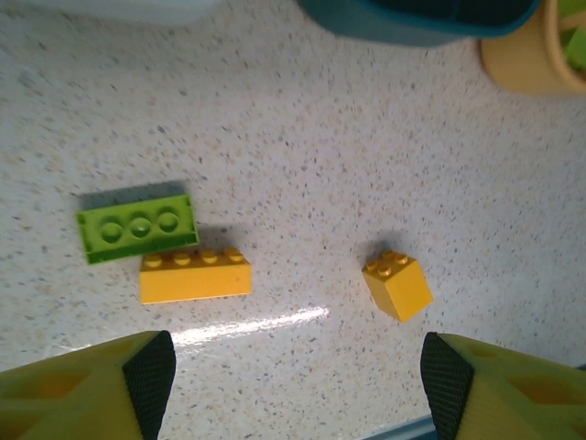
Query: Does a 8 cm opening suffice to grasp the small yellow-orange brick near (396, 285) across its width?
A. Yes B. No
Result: A. Yes
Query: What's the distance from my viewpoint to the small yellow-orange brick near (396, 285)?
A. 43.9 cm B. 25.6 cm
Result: B. 25.6 cm
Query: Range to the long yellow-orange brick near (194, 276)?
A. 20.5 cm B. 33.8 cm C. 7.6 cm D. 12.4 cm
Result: A. 20.5 cm
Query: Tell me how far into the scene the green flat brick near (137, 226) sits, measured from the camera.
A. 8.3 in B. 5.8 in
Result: A. 8.3 in
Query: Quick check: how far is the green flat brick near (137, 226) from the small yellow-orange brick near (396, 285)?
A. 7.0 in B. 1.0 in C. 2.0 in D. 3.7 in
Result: A. 7.0 in
